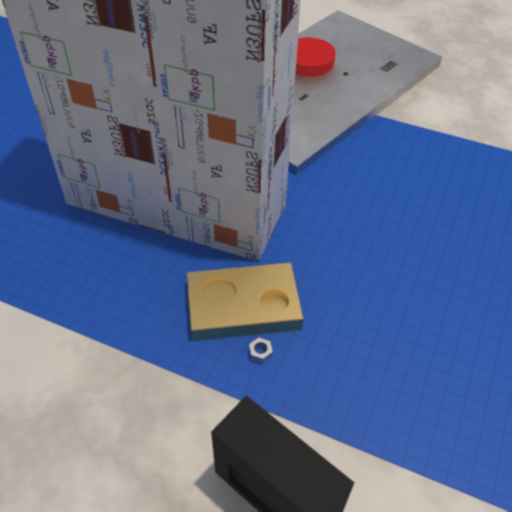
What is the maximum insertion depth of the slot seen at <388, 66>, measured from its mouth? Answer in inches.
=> 0.3 inches.
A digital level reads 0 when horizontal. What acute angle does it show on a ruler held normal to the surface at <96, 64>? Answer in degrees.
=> 0 degrees.
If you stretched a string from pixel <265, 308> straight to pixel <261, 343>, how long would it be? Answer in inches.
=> 1.0 inches.
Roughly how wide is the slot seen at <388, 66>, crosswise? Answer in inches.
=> 0.3 inches.
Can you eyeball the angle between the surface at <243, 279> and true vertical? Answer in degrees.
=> 90 degrees.
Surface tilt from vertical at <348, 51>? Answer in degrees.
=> 90 degrees.
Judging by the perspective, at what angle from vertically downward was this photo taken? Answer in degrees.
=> 40 degrees.
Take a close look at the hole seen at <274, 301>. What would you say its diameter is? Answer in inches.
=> 0.7 inches.
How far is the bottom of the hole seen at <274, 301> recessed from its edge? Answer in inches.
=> 0.2 inches.
